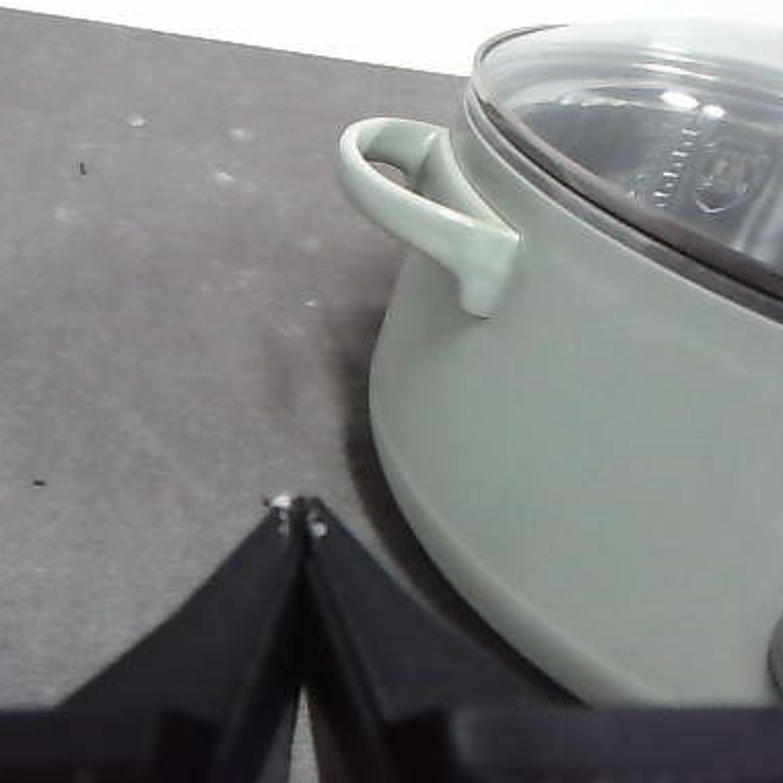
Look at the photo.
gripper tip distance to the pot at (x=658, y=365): 109 millimeters.
